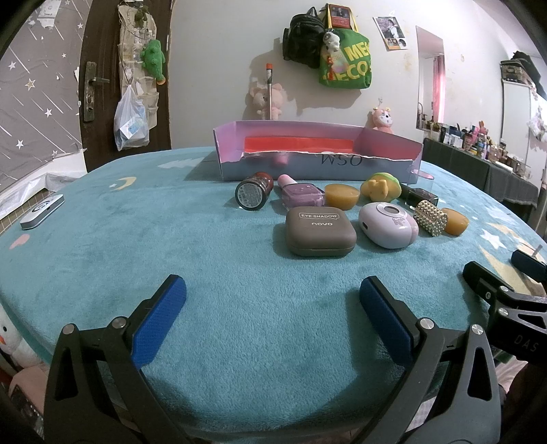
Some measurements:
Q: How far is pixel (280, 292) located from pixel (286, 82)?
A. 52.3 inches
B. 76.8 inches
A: A
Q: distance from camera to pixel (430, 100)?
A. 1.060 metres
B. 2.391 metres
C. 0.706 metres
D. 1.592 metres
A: A
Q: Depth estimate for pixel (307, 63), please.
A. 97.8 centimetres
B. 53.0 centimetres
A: A
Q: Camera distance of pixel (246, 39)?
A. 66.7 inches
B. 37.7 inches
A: B
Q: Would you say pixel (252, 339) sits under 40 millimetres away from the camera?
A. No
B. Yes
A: A
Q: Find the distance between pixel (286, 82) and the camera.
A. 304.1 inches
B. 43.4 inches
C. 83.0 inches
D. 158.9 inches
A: B
